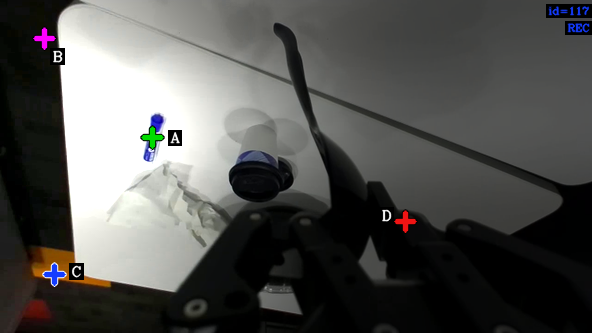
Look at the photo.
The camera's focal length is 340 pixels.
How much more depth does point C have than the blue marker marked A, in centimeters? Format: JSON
{"answer_cm": 196.5}
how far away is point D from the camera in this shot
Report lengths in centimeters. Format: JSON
{"answer_cm": 12.6}
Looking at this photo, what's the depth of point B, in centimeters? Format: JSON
{"answer_cm": 121.9}
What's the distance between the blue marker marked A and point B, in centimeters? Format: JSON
{"answer_cm": 104.6}
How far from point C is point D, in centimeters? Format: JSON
{"answer_cm": 310.3}
